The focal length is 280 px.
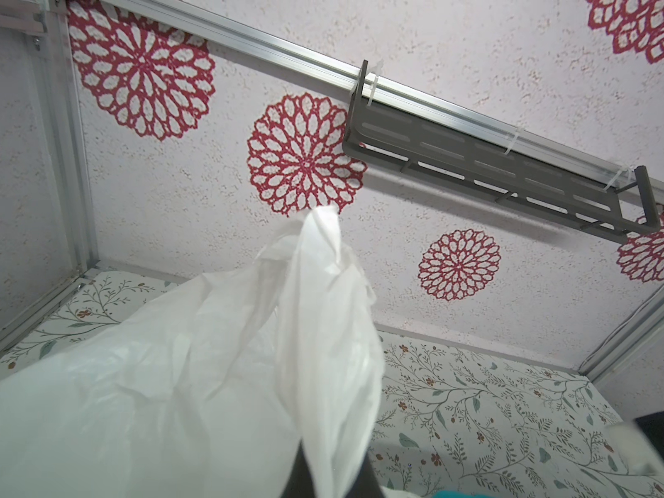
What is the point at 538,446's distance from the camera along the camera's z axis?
0.49 meters

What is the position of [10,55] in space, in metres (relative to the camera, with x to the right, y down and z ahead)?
(-0.418, -0.237, 0.360)

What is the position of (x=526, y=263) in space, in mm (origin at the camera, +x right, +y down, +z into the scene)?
(412, 28, 587)

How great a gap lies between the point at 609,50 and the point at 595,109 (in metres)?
0.07

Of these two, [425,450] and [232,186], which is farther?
[232,186]

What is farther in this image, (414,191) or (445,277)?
(445,277)

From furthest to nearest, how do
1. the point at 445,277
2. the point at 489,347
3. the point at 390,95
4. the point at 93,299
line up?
the point at 489,347 → the point at 445,277 → the point at 93,299 → the point at 390,95

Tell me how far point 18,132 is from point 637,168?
935mm

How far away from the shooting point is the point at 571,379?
0.66 m

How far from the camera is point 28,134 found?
0.41 m

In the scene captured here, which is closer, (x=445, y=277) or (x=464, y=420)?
(x=464, y=420)

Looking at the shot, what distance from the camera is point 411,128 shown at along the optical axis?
1.352 feet

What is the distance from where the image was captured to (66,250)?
0.53 m

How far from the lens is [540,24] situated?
388 mm

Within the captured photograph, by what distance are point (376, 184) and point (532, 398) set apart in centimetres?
52.7

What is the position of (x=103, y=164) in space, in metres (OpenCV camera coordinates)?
(-0.398, -0.138, 0.487)

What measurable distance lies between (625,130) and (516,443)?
52.4 centimetres

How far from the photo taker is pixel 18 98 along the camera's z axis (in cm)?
38.3

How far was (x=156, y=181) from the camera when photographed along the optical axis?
50.1 cm

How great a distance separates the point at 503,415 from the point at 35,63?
36.15 inches

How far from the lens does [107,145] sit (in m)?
0.47

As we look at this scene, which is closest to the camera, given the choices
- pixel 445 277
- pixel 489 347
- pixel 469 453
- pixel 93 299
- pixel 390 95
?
pixel 390 95

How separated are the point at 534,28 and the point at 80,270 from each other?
857mm
